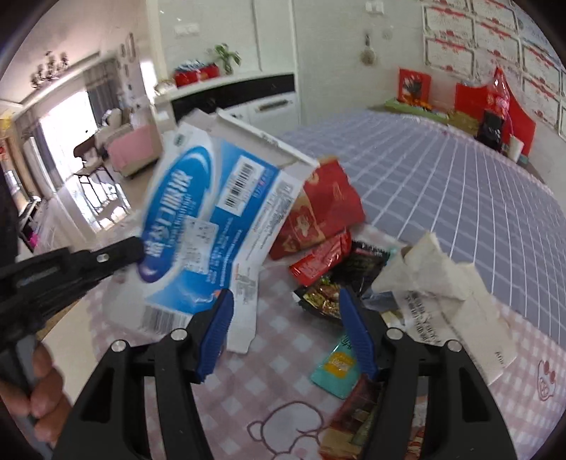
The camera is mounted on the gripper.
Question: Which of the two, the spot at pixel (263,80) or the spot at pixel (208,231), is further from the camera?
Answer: The spot at pixel (263,80)

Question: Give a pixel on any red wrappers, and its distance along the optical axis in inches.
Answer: (325,216), 8.7 in

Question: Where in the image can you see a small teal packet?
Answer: (336,368)

